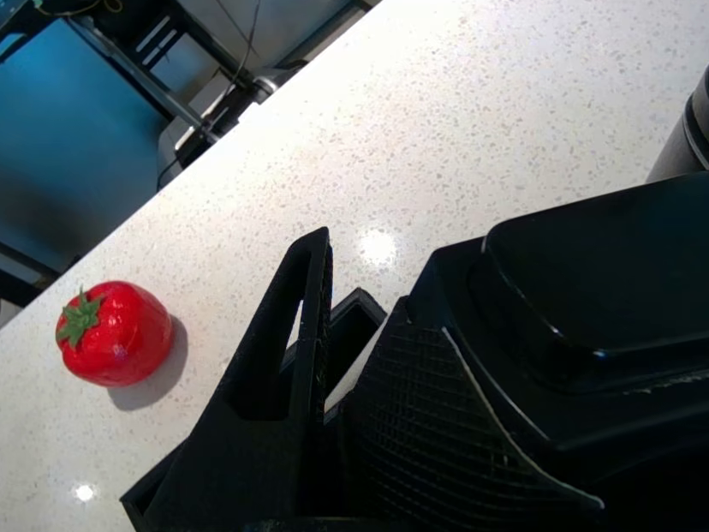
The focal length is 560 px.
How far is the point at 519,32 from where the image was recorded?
1.461ft

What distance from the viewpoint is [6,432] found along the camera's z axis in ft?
1.531

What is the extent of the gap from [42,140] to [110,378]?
4.739 ft

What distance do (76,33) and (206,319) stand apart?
53.48 inches

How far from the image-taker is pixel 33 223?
1.719 m

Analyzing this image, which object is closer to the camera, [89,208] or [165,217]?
[165,217]

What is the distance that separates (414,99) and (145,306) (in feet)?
0.868

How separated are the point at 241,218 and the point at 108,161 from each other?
144.5cm

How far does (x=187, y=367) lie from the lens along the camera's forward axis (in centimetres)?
42.4

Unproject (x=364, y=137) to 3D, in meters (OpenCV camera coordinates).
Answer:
(0.008, -0.105, 0.460)

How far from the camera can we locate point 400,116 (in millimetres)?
455

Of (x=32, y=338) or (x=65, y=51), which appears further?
(x=65, y=51)

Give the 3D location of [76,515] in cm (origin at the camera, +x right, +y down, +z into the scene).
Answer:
(-20.2, 18.2, 40.1)

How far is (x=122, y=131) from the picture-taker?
5.542ft

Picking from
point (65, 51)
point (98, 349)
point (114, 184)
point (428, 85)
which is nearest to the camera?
point (98, 349)

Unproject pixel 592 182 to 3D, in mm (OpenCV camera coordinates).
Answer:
(158, -55, 367)

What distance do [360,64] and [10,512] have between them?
0.464 m

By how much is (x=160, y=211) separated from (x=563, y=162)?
0.350 m

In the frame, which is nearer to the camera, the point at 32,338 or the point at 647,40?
the point at 647,40

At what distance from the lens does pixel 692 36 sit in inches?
15.11

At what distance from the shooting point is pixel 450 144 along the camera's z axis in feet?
1.391

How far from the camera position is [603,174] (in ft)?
1.205

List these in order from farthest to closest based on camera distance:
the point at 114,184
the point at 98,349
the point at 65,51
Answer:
the point at 114,184 → the point at 65,51 → the point at 98,349
